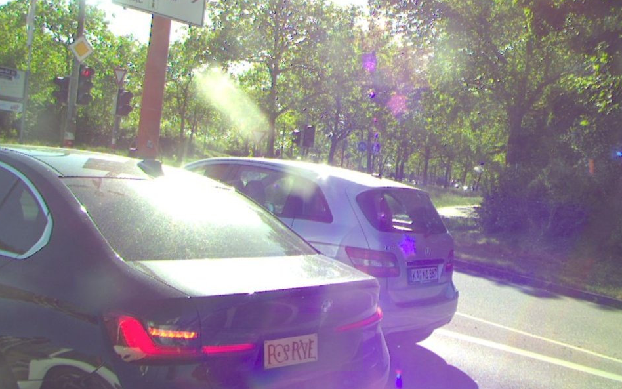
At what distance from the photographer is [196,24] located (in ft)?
45.7

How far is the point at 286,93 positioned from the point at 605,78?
2480cm

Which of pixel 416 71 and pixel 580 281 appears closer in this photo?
pixel 580 281

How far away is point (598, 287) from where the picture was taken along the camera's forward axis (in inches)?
447

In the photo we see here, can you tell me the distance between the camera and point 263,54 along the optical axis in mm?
38333

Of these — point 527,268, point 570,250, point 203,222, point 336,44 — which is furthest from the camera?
point 336,44

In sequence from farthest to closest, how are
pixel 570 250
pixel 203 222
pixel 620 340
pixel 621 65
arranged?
pixel 570 250, pixel 621 65, pixel 620 340, pixel 203 222

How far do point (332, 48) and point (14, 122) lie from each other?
52.0m

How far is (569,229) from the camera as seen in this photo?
49.0 ft

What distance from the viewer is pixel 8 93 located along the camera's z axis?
1440 inches

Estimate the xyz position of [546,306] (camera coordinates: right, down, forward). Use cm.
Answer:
(368, 169, 980)

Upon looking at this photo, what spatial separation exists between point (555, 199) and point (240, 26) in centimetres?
2398

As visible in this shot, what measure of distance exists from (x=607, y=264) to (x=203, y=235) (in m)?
12.3

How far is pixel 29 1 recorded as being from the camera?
1442 inches

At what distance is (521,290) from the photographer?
36.7 ft

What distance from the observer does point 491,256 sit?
1410cm

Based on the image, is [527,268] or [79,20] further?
[79,20]

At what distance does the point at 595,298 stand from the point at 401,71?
72.2 feet

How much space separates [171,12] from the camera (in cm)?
1355

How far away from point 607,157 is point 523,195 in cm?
264

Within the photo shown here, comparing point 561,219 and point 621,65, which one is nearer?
point 621,65

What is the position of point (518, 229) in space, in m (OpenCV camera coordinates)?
(5.51, 0.88, 16.69)

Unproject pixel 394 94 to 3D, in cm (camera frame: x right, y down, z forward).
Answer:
(457, -520, 3448)
